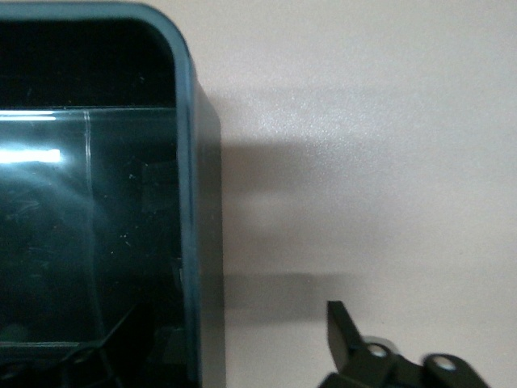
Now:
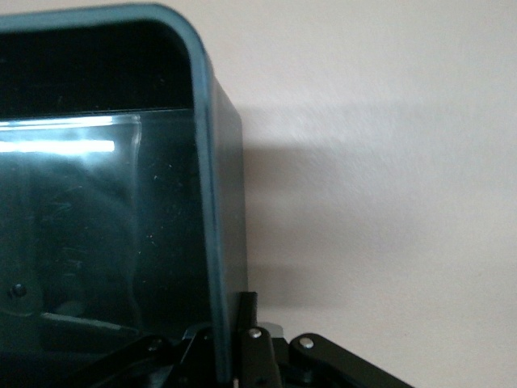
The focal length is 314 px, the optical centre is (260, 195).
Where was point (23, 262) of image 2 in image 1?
out of view
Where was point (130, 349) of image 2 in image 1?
on the gripper
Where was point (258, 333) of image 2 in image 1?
on the gripper
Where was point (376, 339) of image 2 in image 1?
hidden
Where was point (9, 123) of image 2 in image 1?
out of view
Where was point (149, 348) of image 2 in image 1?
on the gripper
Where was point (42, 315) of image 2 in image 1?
out of view
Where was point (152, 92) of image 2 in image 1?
moved
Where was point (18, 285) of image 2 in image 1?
out of view
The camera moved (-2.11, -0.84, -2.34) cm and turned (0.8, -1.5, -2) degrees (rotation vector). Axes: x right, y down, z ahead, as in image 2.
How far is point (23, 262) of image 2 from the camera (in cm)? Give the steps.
Same point in image 1: out of view, so can't triangulate
Depth by eye ≈ 20.7 cm
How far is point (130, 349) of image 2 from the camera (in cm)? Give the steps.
Same point in image 1: it moves with the camera, so can't triangulate
Depth by eye ≈ 10.8 cm
